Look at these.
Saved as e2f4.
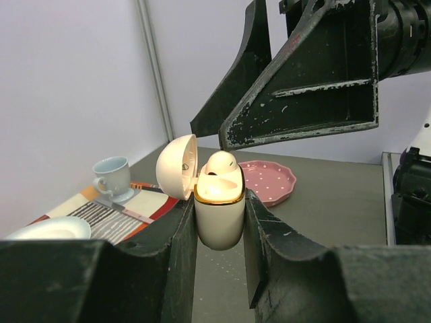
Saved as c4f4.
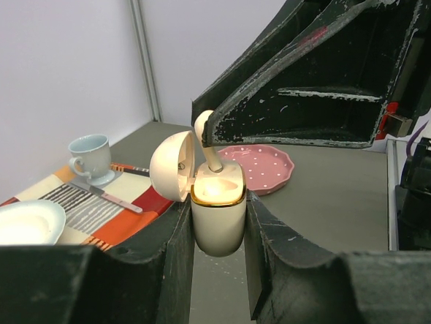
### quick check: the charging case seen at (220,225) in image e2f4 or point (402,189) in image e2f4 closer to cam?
the charging case seen at (220,225) in image e2f4

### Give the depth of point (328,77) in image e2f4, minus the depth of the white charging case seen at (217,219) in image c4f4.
1.2 inches

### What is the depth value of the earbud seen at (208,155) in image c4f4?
5.1 inches

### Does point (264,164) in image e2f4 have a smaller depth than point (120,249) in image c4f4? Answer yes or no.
no

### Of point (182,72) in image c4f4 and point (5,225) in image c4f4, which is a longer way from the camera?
point (182,72) in image c4f4

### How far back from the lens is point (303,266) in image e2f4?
1.7 inches

